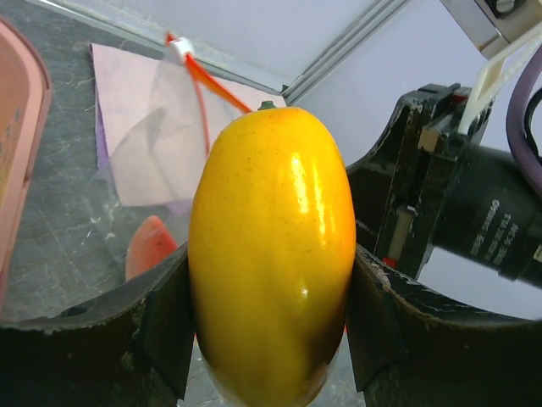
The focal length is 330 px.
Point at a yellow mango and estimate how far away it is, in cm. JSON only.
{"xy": [272, 235], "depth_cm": 9.1}
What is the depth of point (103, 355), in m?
0.06
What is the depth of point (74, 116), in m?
0.42
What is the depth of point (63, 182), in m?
0.37
